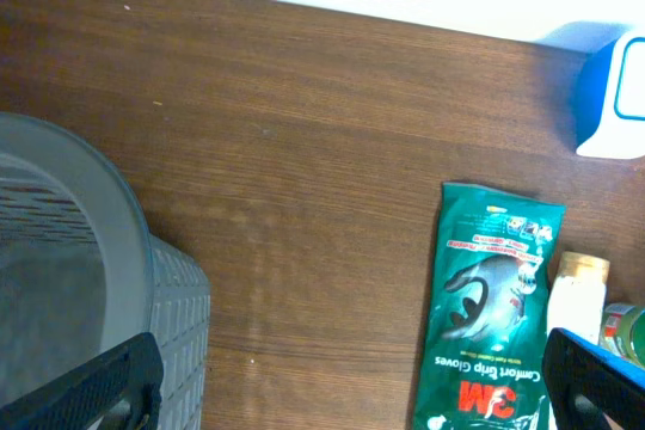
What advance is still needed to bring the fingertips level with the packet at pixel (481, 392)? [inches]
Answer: 8.3
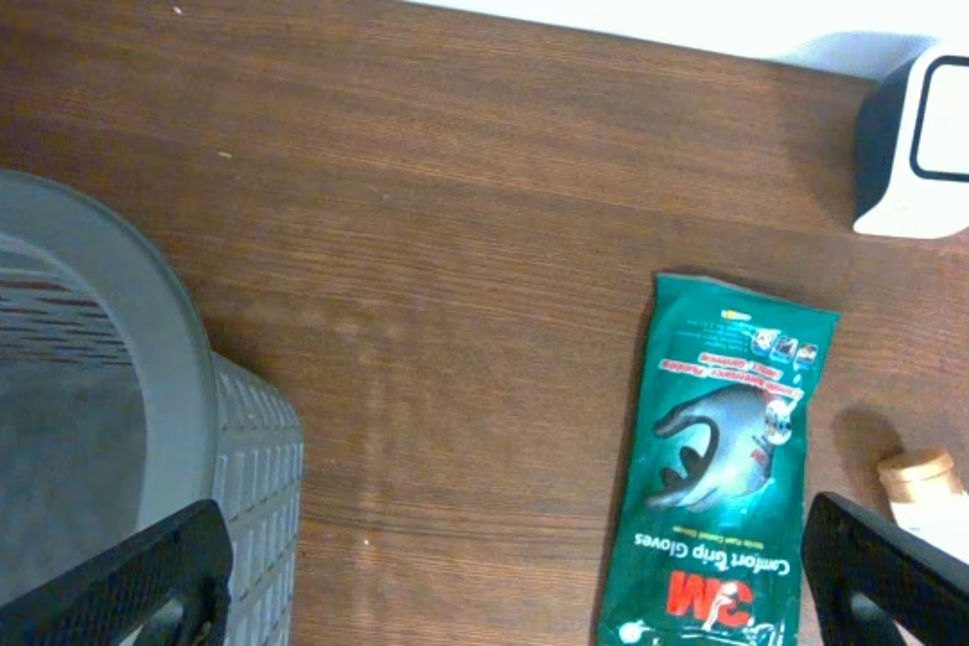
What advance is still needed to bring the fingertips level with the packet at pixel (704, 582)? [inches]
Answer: 8.5
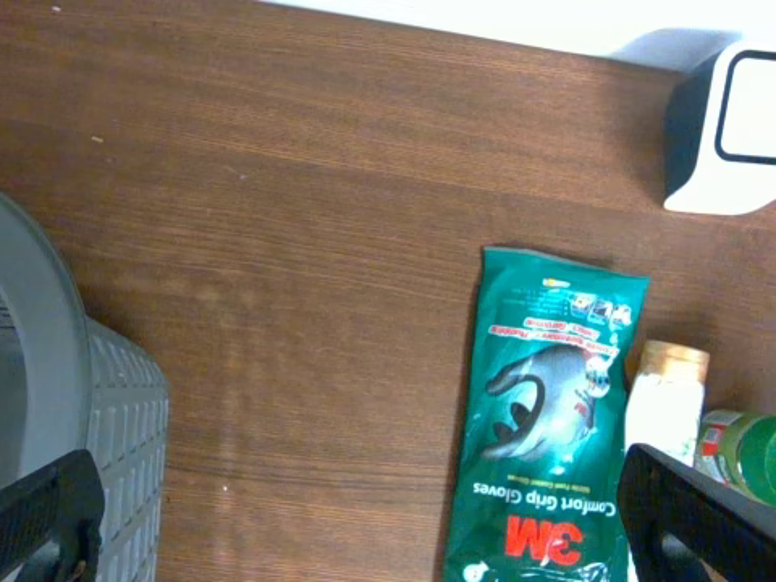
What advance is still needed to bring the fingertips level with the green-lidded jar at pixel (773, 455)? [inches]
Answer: 8.2
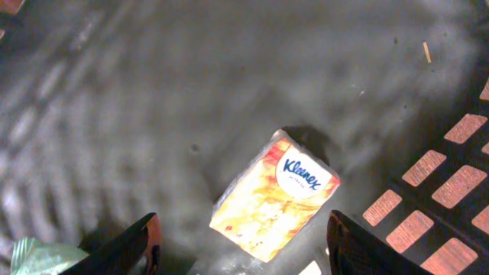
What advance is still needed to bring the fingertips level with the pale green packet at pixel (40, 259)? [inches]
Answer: 1.1
